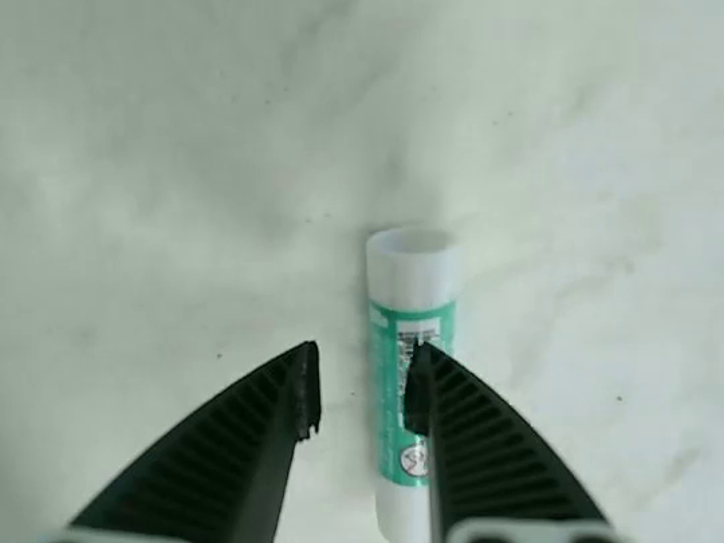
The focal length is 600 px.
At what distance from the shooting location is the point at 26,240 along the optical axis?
0.147 m

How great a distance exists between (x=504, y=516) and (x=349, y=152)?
0.090m

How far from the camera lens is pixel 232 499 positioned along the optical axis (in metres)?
0.091

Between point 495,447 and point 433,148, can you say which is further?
point 433,148

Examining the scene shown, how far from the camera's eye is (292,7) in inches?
5.17

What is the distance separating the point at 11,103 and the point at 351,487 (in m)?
0.137

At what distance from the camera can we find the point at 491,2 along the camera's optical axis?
13.4 cm

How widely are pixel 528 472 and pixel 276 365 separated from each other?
5.6 centimetres

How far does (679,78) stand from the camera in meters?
0.142

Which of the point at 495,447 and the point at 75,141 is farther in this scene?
the point at 75,141

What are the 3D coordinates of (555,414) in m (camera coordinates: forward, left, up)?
(0.177, -0.056, -0.042)

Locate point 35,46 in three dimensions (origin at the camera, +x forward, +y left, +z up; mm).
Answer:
(134, 73, 50)

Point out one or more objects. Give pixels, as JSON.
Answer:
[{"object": "white glue stick", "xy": [404, 355]}]

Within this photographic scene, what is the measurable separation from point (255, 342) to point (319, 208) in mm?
42

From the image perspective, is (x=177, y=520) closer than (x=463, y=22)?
Yes

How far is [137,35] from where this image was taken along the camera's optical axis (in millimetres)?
132

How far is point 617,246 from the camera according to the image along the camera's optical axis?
0.517 feet

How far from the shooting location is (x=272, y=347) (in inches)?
6.52
